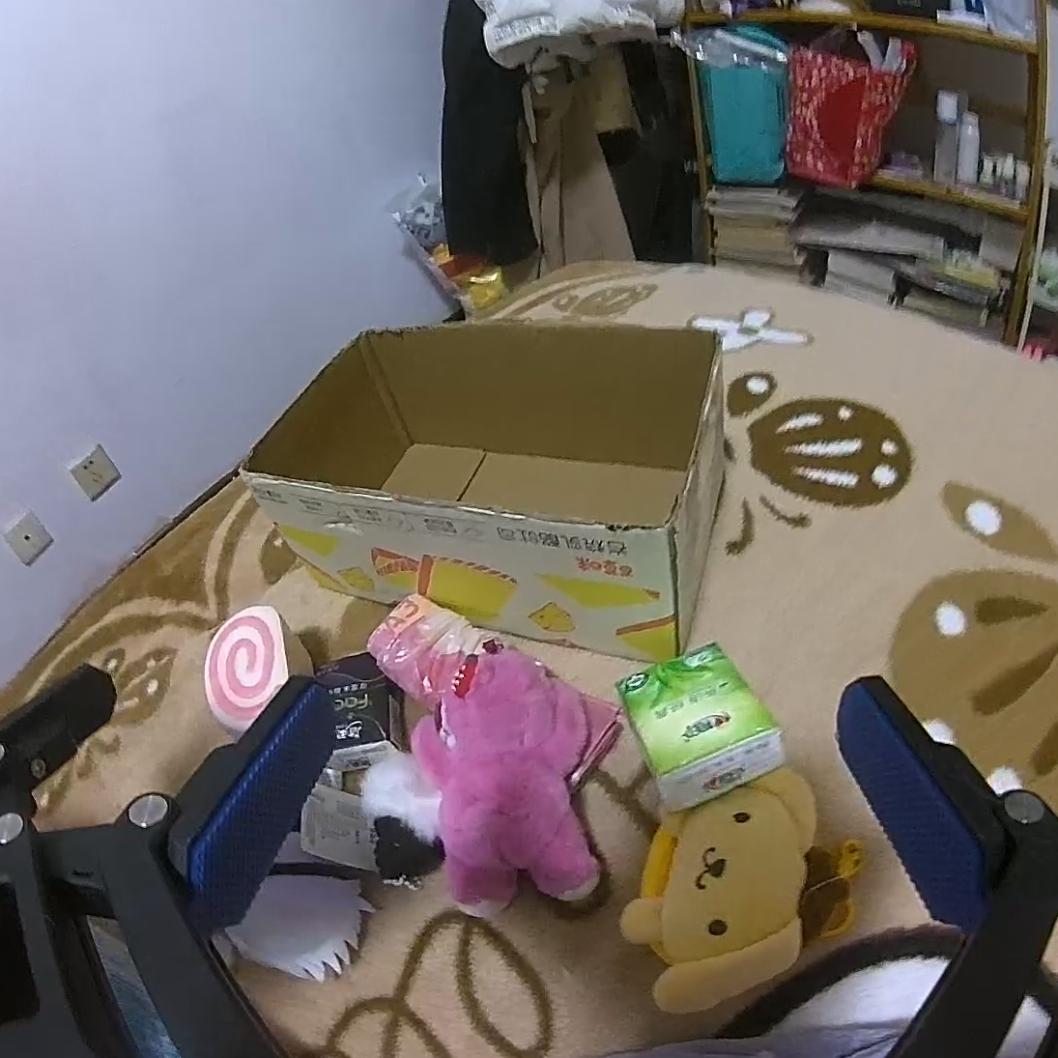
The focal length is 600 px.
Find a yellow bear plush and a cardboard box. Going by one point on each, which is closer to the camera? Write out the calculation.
Yellow bear plush: pixel (726, 872), depth: about 18.6 cm
Cardboard box: pixel (532, 475), depth: about 41.2 cm
Compare the depths: 18.6 < 41.2
Answer: yellow bear plush
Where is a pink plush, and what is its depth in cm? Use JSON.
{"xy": [500, 746], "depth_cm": 22.6}
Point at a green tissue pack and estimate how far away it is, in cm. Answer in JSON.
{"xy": [710, 737], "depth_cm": 21.6}
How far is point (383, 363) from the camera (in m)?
0.398
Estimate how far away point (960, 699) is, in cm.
25.1
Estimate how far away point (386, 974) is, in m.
0.198
